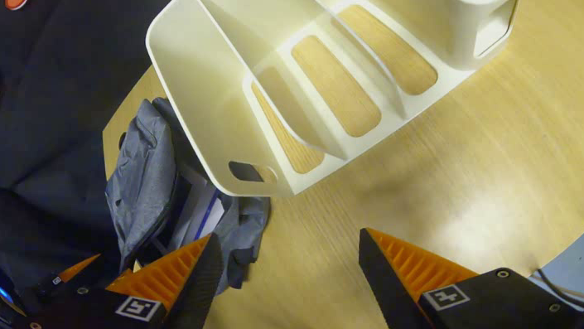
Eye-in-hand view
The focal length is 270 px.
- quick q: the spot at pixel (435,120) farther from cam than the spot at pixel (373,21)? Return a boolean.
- False
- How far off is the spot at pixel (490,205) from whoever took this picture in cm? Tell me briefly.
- Approximately 21.3 centimeters.
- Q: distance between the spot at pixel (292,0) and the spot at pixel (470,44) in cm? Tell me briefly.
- Around 22.6 centimeters.
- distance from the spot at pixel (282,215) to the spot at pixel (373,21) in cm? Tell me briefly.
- My estimate is 31.0 centimeters.
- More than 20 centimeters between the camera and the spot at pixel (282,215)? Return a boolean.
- True
